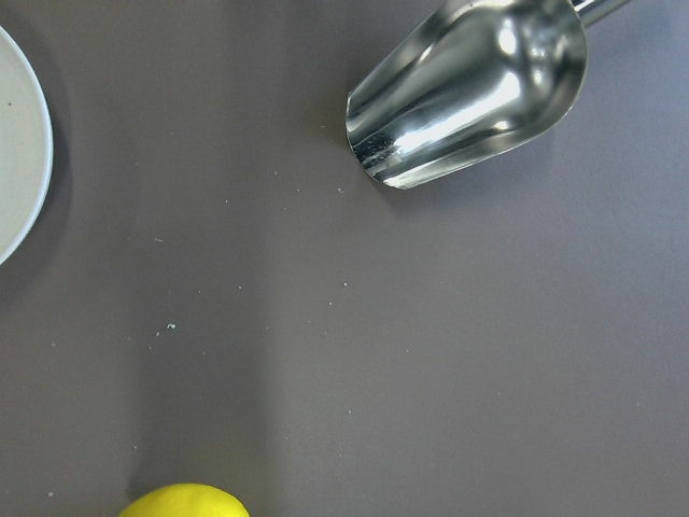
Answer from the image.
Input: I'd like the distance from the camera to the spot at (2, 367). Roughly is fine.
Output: approximately 33 cm
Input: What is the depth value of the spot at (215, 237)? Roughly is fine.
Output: approximately 33 cm
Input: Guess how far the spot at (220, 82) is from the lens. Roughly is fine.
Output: approximately 33 cm
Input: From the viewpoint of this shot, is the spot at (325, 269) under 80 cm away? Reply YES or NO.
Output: YES
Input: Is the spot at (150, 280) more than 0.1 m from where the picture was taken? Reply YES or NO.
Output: YES
